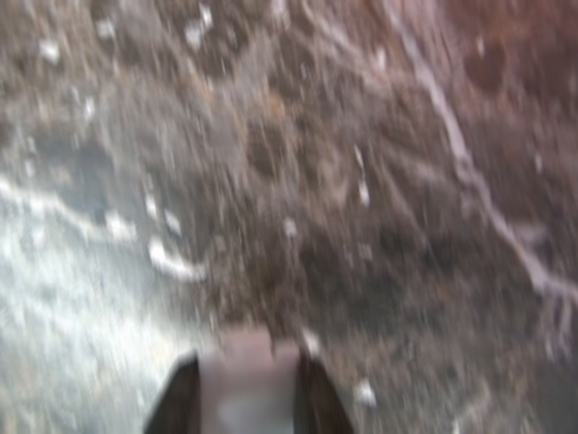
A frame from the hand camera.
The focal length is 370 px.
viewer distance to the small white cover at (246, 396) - 88 mm.
